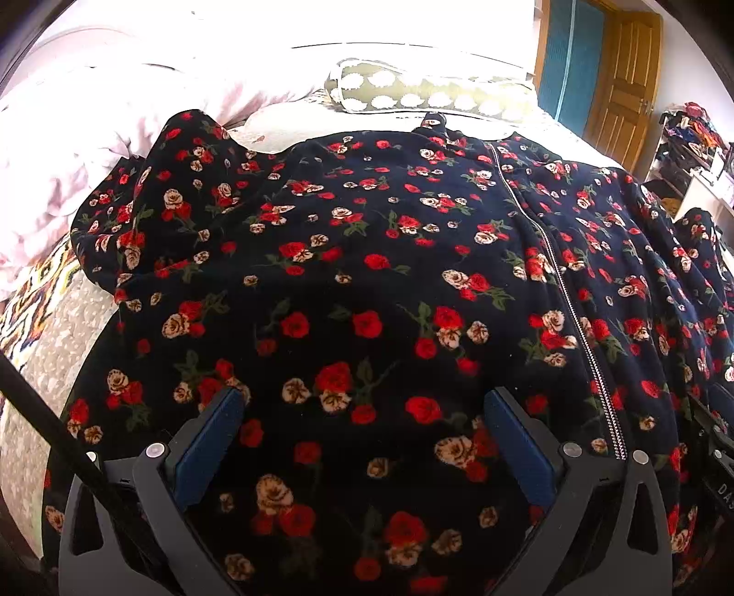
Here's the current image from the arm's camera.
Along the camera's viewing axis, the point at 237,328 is 12 centimetres out.
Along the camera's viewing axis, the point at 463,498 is 8 centimetres out.
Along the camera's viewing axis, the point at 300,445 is 10 centimetres out.
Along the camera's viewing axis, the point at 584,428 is 8 centimetres out.
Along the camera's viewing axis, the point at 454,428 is 10 centimetres out.
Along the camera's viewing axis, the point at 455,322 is 13 centimetres out.
